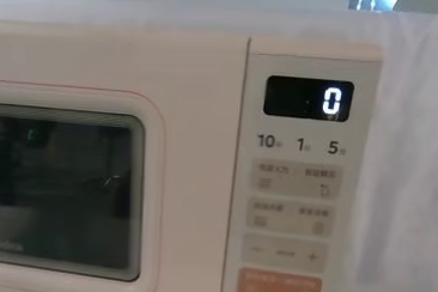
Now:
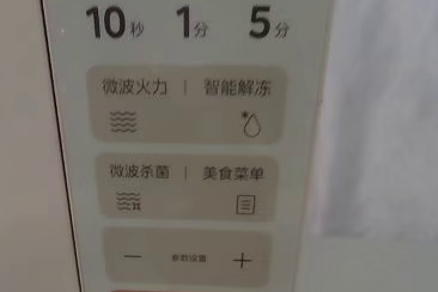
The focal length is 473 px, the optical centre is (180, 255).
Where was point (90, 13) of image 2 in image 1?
[260, 136]
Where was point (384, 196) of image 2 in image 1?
[405, 258]
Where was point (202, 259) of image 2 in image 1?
[292, 254]
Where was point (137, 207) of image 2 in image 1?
[264, 224]
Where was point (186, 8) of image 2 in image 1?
[302, 139]
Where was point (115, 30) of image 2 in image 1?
[269, 144]
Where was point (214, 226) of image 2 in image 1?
[300, 237]
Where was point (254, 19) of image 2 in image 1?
[331, 146]
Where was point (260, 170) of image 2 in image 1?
[326, 212]
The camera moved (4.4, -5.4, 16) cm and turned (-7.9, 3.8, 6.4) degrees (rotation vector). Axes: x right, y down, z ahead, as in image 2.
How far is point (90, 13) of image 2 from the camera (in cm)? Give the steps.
Match in image 1: (260, 136)
Lens distortion: small
Without the rotation = (260, 136) rotated by (7.9, -3.8, -6.4) degrees = (213, 58)
Parallax in x = 213 − 90 = 123 px
Pixels from centre = 213 − 180 = 33 px
Depth = (focal length × move right − pixels from centre × move ahead) / parallax = (473 × 4.4 − 33 × 16) / 123 = (2081.2 − 528) / 123 = 1553.2 / 123 = 12.6 cm
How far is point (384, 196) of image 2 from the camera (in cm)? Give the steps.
Match in image 1: (405, 258)
Lens distortion: small
Without the rotation = (405, 258) rotated by (7.9, -3.8, -6.4) degrees = (365, 170)
Parallax in y = 170 − 196 = -26 px
Pixels from centre = 170 − 255 = -85 px
Depth = (focal length × move down − pixels from centre × move ahead) / parallax = (473 × (-5.4) − (-85) × 16) / (-26) = (-2554.2 − (-1360)) / (-26) = -1194.2 / (-26) = 45.9 cm
